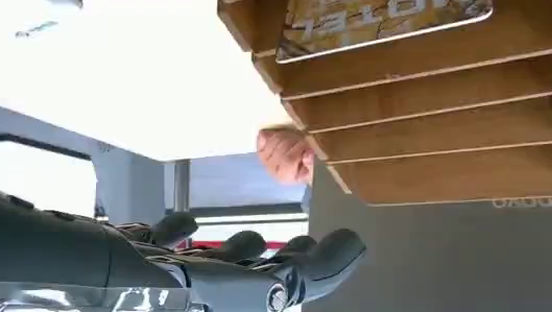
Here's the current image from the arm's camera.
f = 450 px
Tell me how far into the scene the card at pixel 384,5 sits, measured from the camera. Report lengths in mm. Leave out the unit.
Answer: 112
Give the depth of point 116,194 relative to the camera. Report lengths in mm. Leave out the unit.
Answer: 1489
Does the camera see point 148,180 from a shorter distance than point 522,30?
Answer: no
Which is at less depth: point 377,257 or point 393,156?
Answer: point 393,156
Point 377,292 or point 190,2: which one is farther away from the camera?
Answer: point 377,292
